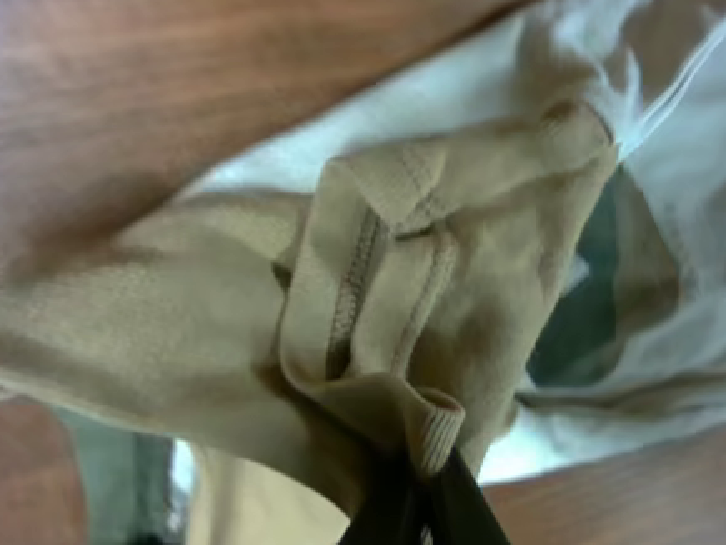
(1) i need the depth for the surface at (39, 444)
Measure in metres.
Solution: Depth: 0.142 m.
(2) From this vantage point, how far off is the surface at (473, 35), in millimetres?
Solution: Around 116 mm.
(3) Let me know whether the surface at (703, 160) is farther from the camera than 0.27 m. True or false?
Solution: False
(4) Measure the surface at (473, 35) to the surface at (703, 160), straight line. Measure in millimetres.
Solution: That's roughly 82 mm.
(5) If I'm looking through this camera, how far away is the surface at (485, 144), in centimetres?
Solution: It's about 12.3 cm away.
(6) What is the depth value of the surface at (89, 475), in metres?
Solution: 0.150 m, roughly.
